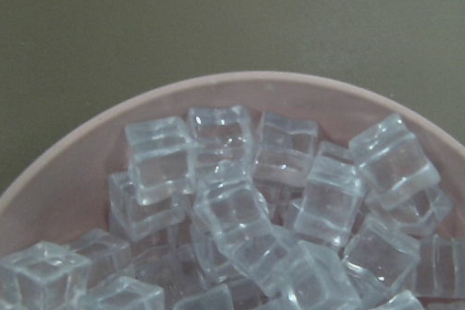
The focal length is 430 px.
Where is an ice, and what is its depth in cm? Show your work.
Pixel: (396, 169)
Opposite edges: (370, 126), (413, 195)
Span in the image = √((413 - 370)² + (195 - 126)²) = 81 px
Actual span ≈ 3.5 cm
Distance from the camera = focal length · actual span / span in the image = 430 · 3.5 / 81 = 18.6 cm
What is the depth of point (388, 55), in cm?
27.9
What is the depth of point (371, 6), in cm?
28.8
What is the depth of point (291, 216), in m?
0.184
